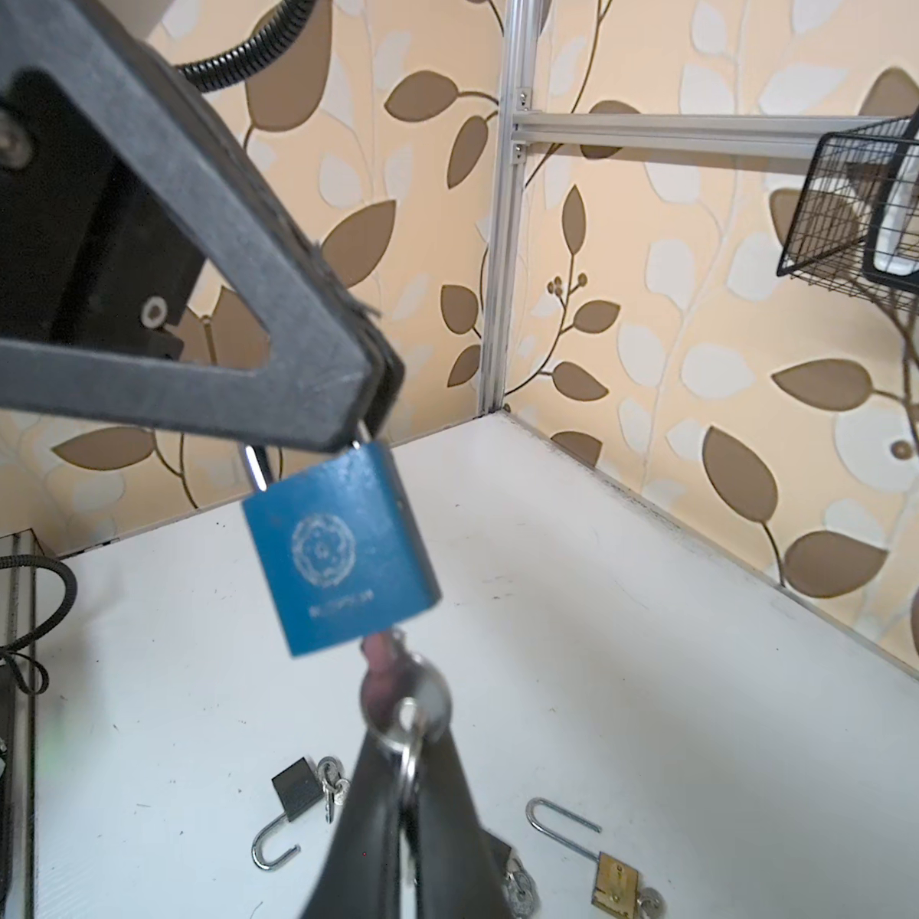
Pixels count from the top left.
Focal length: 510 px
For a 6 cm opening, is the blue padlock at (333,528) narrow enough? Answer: Yes.
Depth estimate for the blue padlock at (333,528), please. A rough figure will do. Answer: About 7 cm.
